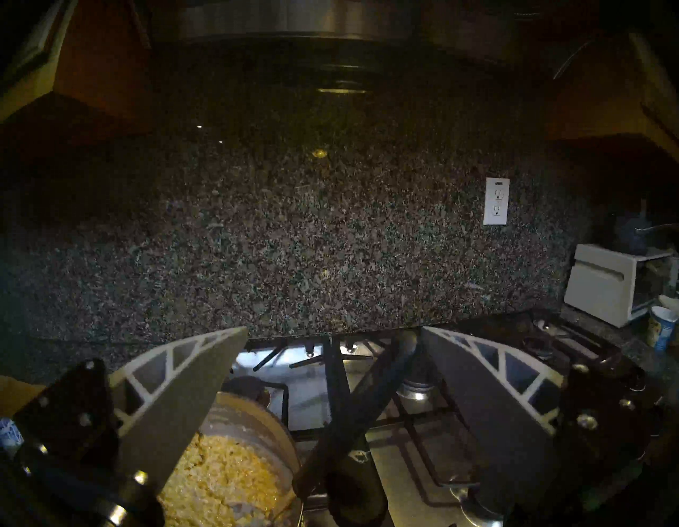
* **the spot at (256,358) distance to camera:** 19 inches
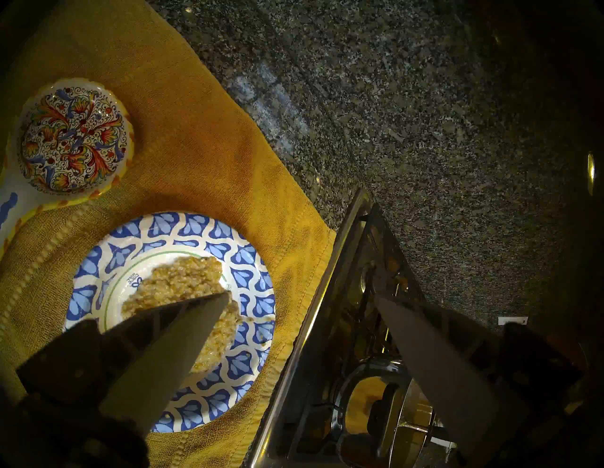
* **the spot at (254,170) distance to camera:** 12 inches
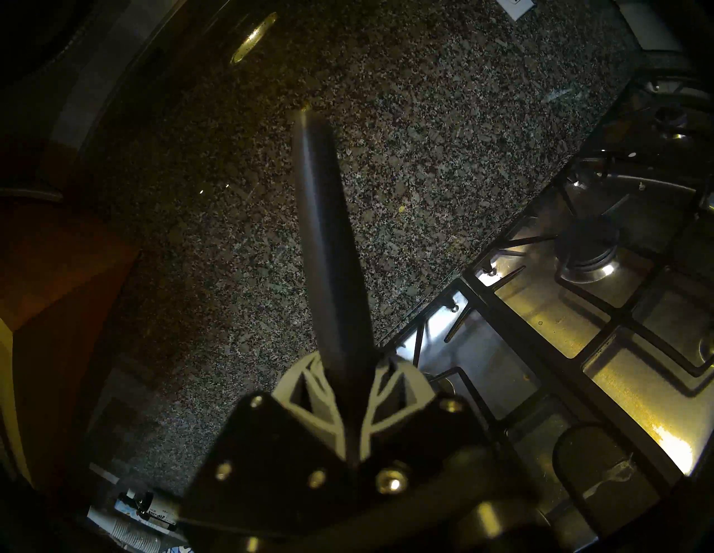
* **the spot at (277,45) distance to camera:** 14 inches
